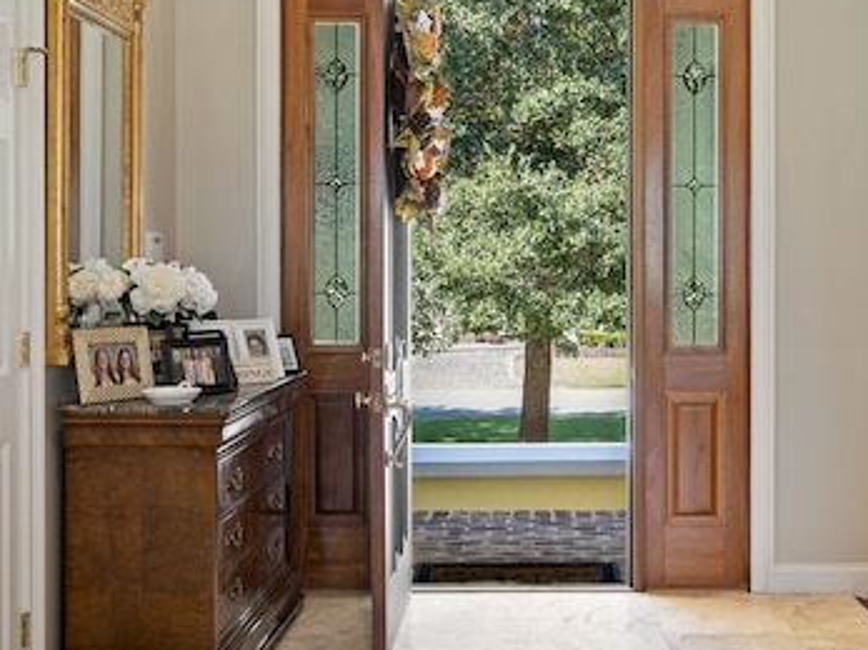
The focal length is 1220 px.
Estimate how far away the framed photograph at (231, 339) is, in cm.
417.6
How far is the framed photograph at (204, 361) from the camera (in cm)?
382.8
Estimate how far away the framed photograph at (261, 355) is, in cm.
423.0
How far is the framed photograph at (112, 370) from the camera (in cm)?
350.6
